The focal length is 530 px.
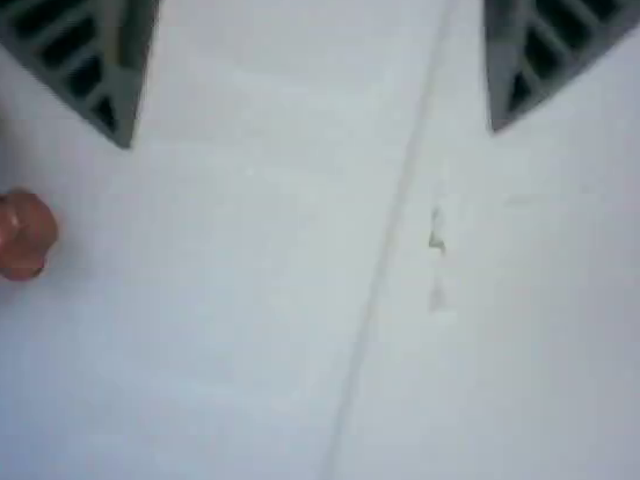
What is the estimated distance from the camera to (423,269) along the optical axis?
24.1 centimetres

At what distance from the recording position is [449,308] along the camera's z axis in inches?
9.56

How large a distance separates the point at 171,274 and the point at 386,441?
11.9 cm

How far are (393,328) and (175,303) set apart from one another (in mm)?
97

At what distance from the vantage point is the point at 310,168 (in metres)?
0.24

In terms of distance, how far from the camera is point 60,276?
0.721ft

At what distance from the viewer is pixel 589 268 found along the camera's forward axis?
0.25m

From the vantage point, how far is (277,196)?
0.776 ft

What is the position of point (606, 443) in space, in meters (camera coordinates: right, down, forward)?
(0.128, 0.091, 0.246)

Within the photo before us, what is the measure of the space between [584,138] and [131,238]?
21.4 cm

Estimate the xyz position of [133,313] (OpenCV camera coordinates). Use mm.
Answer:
(-80, 31, 224)

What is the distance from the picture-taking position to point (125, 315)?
22.3 centimetres

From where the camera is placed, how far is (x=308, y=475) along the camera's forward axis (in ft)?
0.75

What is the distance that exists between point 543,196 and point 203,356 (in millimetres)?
171

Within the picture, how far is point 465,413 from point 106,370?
157 mm

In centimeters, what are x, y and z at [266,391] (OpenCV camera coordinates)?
(-2.3, 6.5, 22.9)

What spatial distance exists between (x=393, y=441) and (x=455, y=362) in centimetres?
4.4

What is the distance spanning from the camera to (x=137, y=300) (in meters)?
0.22
